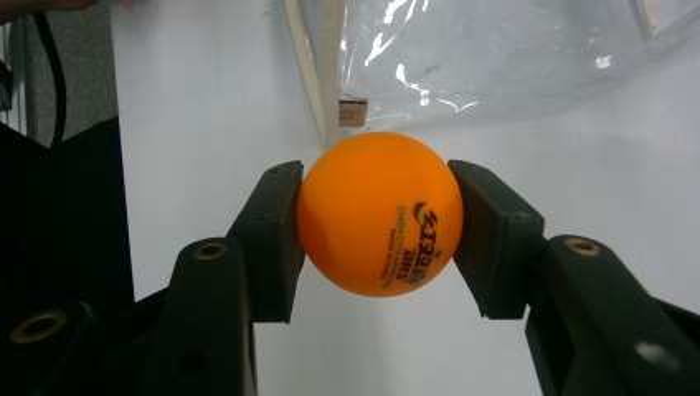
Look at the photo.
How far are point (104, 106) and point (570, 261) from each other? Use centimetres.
125.2 cm

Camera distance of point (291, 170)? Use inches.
4.1 in

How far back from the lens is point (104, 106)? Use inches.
40.6 in

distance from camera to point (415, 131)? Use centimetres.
26.2 cm

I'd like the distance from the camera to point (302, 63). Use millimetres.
271 mm

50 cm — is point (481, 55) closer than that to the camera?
Yes

